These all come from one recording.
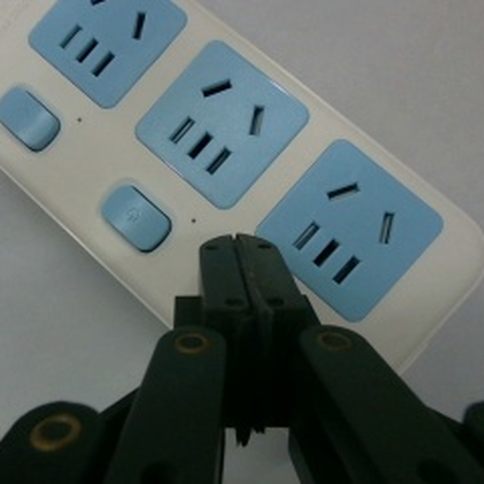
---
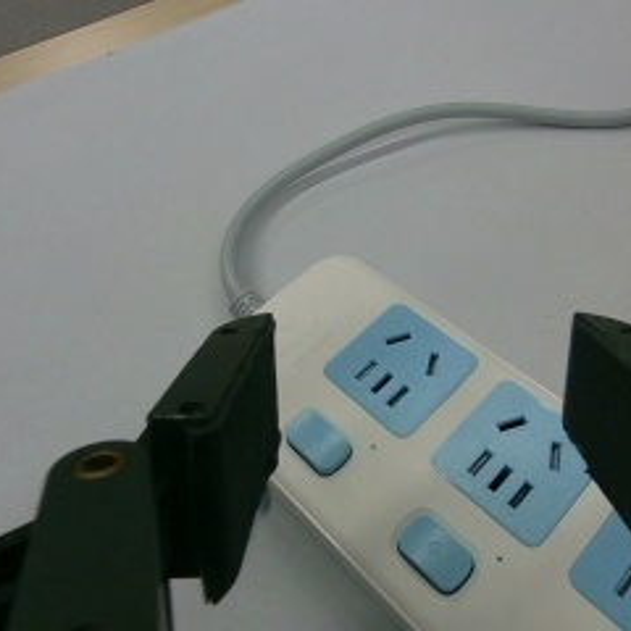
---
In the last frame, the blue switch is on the right.
